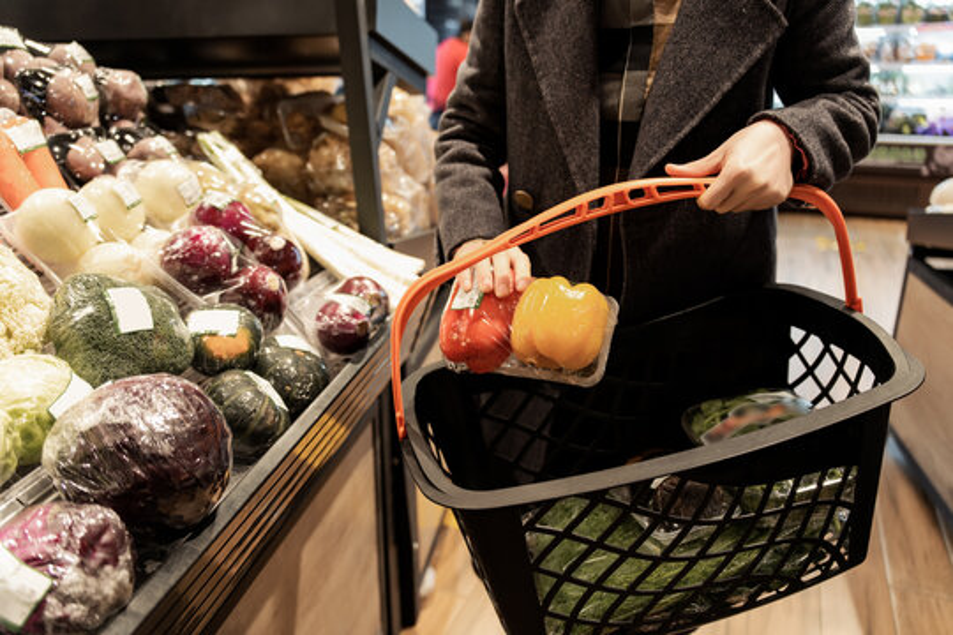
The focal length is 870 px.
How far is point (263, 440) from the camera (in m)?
0.961
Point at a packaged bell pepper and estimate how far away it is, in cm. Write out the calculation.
Position in the image: (532, 332)
Endpoints: (440, 332), (611, 332)
Size in pixels = 611 − 440 = 171 px
Real size ≈ 15.9 cm
Depth = focal length × real size ÷ size in pixels = 870 × 15.9 ÷ 171 = 80.9 cm
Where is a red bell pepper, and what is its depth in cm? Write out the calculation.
Position in the image: (477, 328)
Endpoints: (466, 367), (489, 293)
Size in pixels = √((489 − 466)² + (367 − 293)²) = 77 px
Real size ≈ 7.4 cm
Depth = focal length × real size ÷ size in pixels = 870 × 7.4 ÷ 77 = 83.6 cm
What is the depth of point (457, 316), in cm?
83.4
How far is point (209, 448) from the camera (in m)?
0.789
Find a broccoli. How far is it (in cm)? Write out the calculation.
Position in the image: (105, 337)
Endpoints: (52, 314), (191, 353)
Size in pixels = √((191 − 52)² + (353 − 314)²) = 144 px
Real size ≈ 15.0 cm
Depth = focal length × real size ÷ size in pixels = 870 × 15.0 ÷ 144 = 90.6 cm
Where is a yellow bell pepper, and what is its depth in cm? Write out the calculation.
Position in the image: (558, 325)
Endpoints: (512, 344), (607, 304)
Size in pixels = √((607 − 512)² + (344 − 304)²) = 103 px
Real size ≈ 9.4 cm
Depth = focal length × real size ÷ size in pixels = 870 × 9.4 ÷ 103 = 79.4 cm
